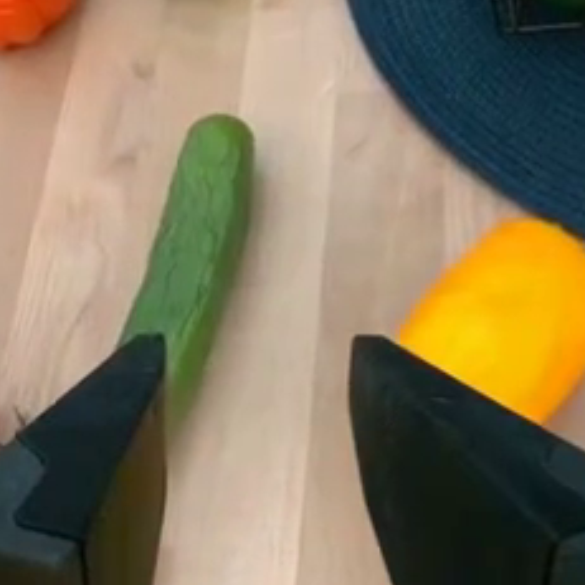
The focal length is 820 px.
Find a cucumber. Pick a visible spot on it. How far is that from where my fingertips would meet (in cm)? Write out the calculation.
Where the fingertips would meet: at (259, 384), depth ≈ 11.0 cm
Cucumber: at (196, 249), depth ≈ 32.5 cm
Ahead = object depth − fingertip depth = 32.5 − 11.0 = 21.5 cm
Right of the fingertips ≈ -0.5 cm
Down from the fingertips ≈ -1.6 cm
Straight-line distance = √(ahead² + right² + down²) = √(21.5² + (-0.5)² + (-1.6)²) = 21.6 cm
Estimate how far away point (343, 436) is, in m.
0.31
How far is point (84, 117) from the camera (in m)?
0.41
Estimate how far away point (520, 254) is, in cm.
27.7
